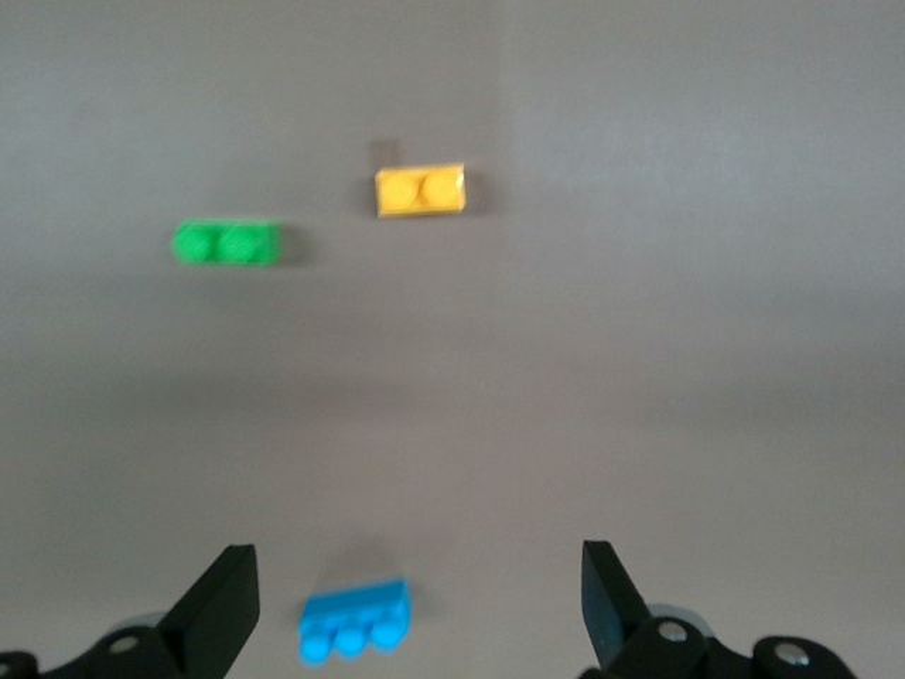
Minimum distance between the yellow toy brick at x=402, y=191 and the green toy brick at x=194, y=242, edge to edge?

82 millimetres

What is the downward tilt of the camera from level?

78°

